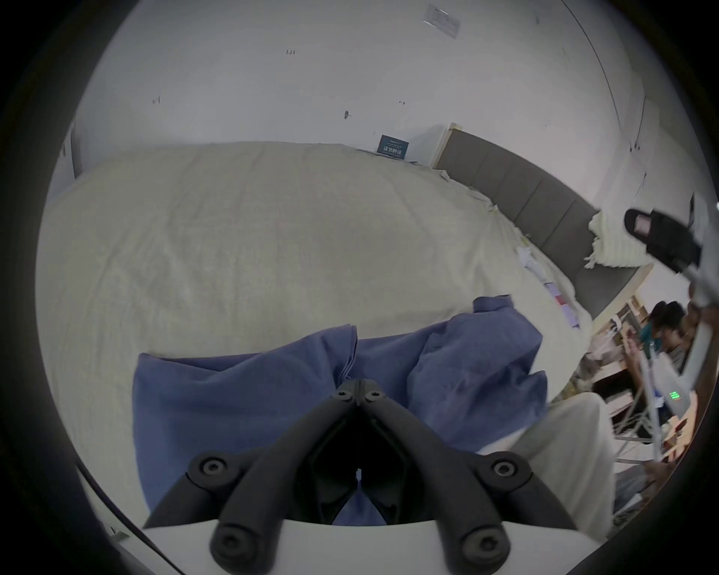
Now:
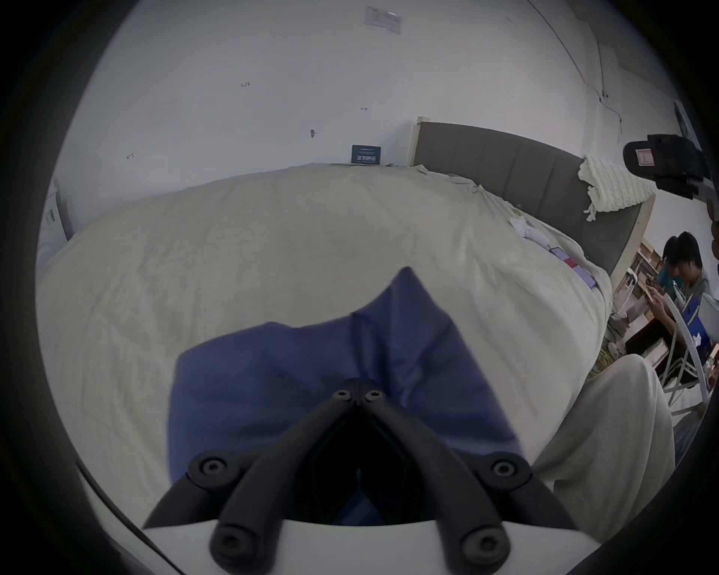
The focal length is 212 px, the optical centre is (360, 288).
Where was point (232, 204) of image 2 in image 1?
[263, 173]
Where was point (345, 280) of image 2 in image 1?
[376, 279]
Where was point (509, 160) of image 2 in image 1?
[529, 190]
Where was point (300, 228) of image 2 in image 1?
[334, 217]
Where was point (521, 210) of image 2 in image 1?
[528, 239]
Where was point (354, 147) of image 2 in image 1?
[383, 137]
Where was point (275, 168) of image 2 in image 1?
[302, 140]
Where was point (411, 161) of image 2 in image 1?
[434, 163]
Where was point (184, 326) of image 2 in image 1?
[222, 297]
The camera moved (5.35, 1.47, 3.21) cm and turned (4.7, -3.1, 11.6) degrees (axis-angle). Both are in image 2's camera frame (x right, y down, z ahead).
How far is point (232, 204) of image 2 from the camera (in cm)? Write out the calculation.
Match in image 1: (263, 173)
Lens distortion: too large to triangulate
Depth by eye: about 42.4 cm
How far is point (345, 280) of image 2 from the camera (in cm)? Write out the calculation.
Match in image 1: (376, 279)
Lens distortion: small
Without the rotation = (376, 279) rotated by (-4.7, 3.1, -11.6) degrees = (387, 292)
Parallax in x = 387 - 345 = 42 px
Pixels from centre = 387 - 360 = 27 px
Depth = (focal length * move right - pixels from centre * move ahead) / parallax = (212 * 5.35 - 27 * 3.21) / 42 = (1134.2 - 86.67) / 42 = 1047.53 / 42 = 24.9 cm
